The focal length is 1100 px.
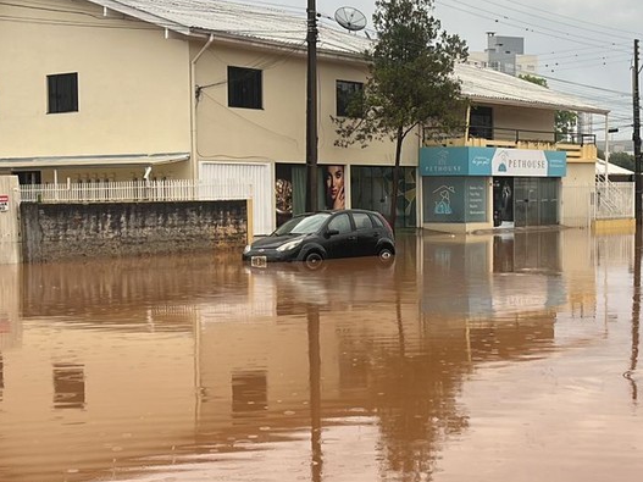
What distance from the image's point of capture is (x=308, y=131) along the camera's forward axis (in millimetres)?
30065

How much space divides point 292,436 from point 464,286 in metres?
12.4

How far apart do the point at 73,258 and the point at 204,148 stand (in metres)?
6.74

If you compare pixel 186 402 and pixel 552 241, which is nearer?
pixel 186 402

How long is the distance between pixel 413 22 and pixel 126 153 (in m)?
10.9

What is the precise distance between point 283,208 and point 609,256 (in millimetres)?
11185

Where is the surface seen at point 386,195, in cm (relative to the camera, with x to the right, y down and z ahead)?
(241, -167, 4088)

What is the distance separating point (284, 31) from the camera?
1518 inches

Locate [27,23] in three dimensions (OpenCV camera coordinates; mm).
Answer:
(-9154, -6809, 35738)

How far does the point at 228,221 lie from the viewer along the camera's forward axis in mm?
30993

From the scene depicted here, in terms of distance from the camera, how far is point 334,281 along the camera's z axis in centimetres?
2115

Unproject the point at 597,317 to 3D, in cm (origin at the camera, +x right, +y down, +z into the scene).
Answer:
(392, 109, 1538)

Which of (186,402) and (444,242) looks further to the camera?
(444,242)

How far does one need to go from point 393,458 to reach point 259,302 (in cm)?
1027

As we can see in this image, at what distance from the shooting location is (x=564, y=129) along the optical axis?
171 feet

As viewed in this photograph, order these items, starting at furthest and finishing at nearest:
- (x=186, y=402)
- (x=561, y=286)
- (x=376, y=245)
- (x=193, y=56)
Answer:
(x=193, y=56), (x=376, y=245), (x=561, y=286), (x=186, y=402)

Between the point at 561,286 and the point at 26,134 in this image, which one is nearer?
the point at 561,286

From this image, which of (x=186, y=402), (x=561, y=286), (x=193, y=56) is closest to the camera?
(x=186, y=402)

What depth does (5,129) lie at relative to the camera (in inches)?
1441

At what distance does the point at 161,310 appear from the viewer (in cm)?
1682

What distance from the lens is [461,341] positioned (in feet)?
43.2

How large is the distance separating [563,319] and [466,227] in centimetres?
2611

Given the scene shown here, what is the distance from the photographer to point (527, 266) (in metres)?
25.5
